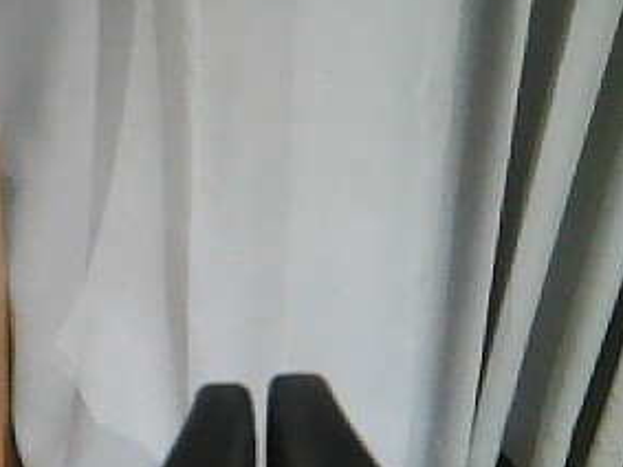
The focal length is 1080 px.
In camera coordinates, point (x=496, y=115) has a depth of 108.1 centimeters.
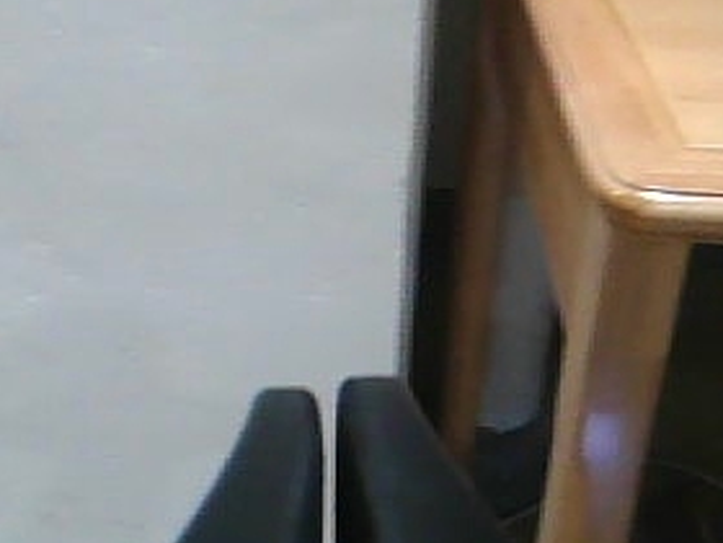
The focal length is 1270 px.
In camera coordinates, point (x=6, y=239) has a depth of 90.6 centimeters.
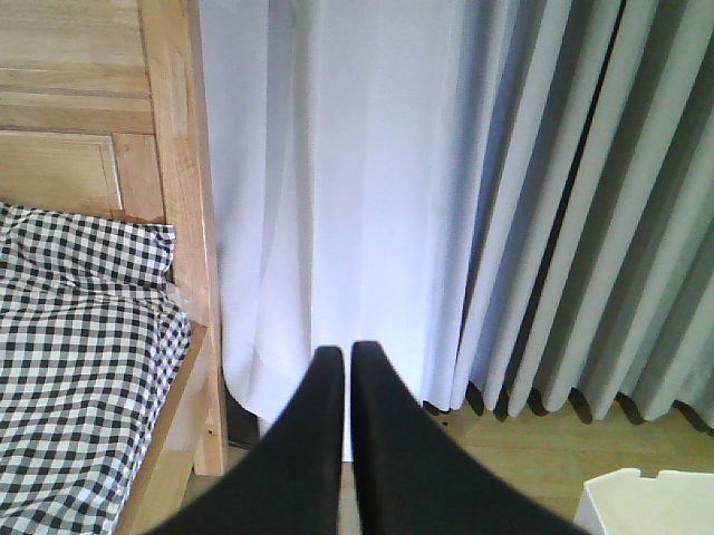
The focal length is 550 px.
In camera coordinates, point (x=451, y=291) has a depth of 117.3 centimeters.
